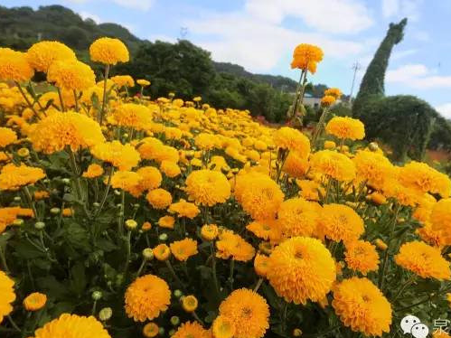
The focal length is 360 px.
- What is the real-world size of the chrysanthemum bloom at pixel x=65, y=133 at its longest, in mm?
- 70 mm
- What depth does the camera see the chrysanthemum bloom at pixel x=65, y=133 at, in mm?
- 351 mm
